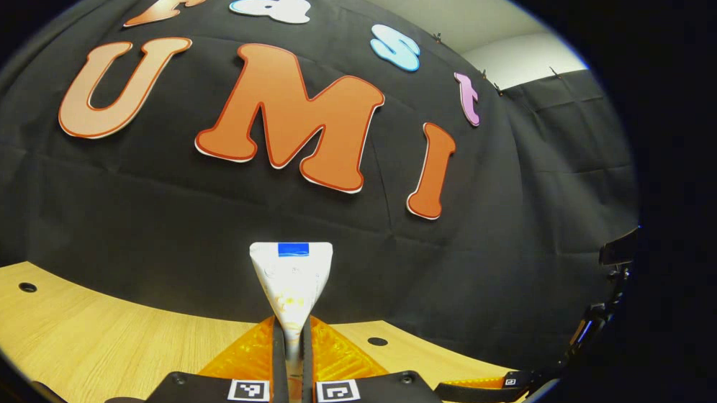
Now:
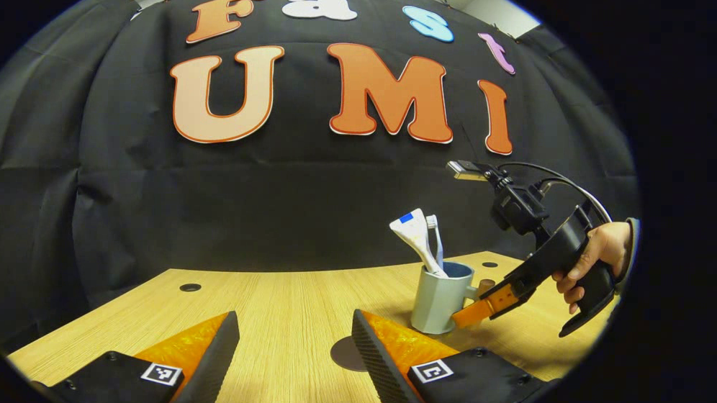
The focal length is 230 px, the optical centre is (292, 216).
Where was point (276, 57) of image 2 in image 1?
[178, 51]
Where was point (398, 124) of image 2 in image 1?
[288, 156]
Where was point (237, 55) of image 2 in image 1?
[146, 44]
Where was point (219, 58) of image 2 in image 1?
[130, 45]
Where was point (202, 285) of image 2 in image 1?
[39, 288]
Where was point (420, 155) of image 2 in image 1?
[309, 202]
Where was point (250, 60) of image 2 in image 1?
[152, 51]
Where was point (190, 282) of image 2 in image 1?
[31, 281]
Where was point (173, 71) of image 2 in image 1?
[91, 53]
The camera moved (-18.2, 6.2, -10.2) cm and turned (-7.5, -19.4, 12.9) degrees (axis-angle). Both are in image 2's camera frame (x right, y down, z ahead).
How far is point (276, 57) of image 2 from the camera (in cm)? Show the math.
Match in image 1: (178, 51)
Lens distortion: too large to triangulate
Depth ≈ 47.4 cm
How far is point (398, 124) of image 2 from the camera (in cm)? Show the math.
Match in image 1: (288, 156)
Lens distortion: too large to triangulate
Depth ≈ 51.7 cm
